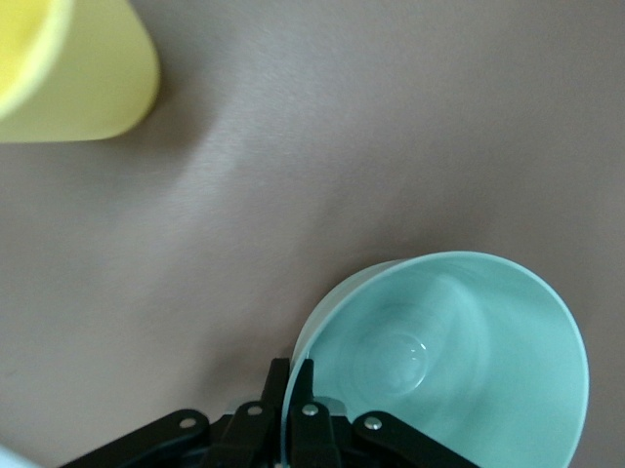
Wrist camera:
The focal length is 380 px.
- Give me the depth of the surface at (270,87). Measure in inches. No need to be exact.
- 6 in
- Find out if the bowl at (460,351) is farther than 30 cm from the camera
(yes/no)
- no
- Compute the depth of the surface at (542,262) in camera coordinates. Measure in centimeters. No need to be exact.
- 17 cm
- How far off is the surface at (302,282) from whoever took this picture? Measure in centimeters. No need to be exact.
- 17 cm
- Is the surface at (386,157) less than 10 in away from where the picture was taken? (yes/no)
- yes
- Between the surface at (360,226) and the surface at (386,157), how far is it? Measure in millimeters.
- 32 mm
